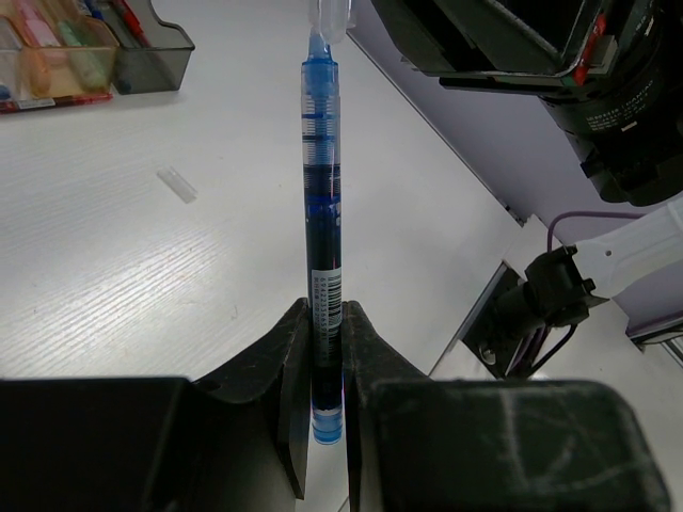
From the viewpoint of this photo, the blue pen @ (x=318, y=69) is 9.7 centimetres away.
Measured along its longest side, the blue pen @ (x=318, y=69) is about 11.3 centimetres.
